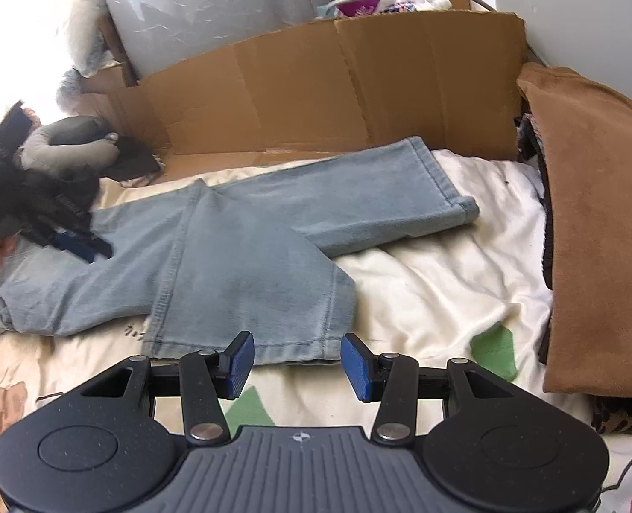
Tell which is farther away: pixel (57, 148) or the white bed sheet near (425, 282). Reply in plain English.
Of pixel (57, 148) and the white bed sheet near (425, 282), the more distant from the viewpoint is pixel (57, 148).

depth of pixel (145, 121)
Reply in plain English.
From the viewpoint of this photo, pixel (145, 121) is 67.7 cm away.

Pixel (366, 260) or pixel (343, 97), which one's closer? Reply in plain English.
Of pixel (343, 97) and pixel (366, 260), nearest the camera position is pixel (366, 260).

how far pixel (343, 97) from the white bed sheet near (425, 282)
Reply in plain English.
The distance separating pixel (343, 97) and the white bed sheet near (425, 282) is roughly 30.9 cm.

Could you tell me how far apart pixel (366, 260) and pixel (57, 148) really are? Reply in plain English.
A string stretched from pixel (366, 260) to pixel (57, 148) would measure 72.3 cm.

If you measured straight from pixel (578, 289) to pixel (145, 121) with a ruler, what would you get? Reply in plain English.
As the crow flies, pixel (578, 289) to pixel (145, 121) is 87.6 cm.

